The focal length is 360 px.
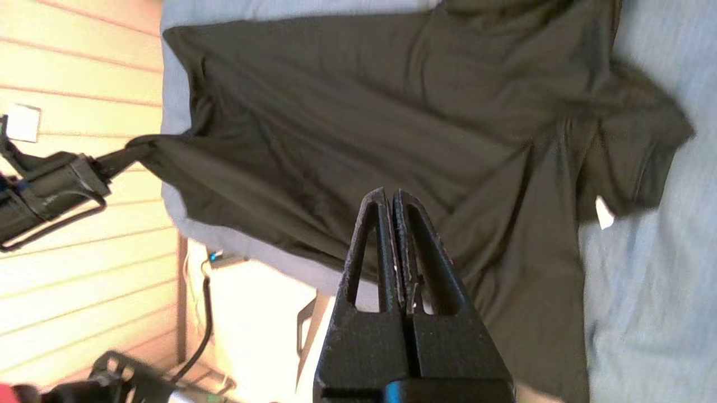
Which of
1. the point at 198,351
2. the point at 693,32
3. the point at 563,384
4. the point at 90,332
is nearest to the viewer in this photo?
the point at 693,32

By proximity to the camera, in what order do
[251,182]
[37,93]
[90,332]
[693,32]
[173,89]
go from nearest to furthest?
[693,32]
[251,182]
[173,89]
[37,93]
[90,332]

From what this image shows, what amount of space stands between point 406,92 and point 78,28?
122.6 centimetres

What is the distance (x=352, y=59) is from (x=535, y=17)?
0.21 meters

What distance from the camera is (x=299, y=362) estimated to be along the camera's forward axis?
106.3cm

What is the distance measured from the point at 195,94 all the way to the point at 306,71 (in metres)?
0.21

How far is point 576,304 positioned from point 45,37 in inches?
57.54

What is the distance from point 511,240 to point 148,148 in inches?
20.30

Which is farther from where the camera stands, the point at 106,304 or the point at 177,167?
the point at 106,304

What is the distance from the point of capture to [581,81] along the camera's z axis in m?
0.34

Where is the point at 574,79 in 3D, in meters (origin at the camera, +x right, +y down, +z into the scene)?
(0.207, -0.121, 0.341)

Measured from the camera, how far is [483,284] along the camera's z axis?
41.6cm

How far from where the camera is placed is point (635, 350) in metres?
0.36

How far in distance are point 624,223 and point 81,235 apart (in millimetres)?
1562

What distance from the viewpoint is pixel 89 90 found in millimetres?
1161

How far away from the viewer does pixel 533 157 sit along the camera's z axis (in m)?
0.37

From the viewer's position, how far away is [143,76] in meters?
1.29

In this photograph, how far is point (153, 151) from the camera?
540 millimetres

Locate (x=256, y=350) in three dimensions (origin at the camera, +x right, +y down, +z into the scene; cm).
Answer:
(-42.8, 60.7, 149.2)

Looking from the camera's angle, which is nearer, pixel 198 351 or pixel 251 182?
pixel 251 182

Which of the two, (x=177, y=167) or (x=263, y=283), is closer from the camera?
(x=177, y=167)

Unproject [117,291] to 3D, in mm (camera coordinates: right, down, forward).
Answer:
(-966, 345, 1424)

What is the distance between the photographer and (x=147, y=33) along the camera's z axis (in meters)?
1.27
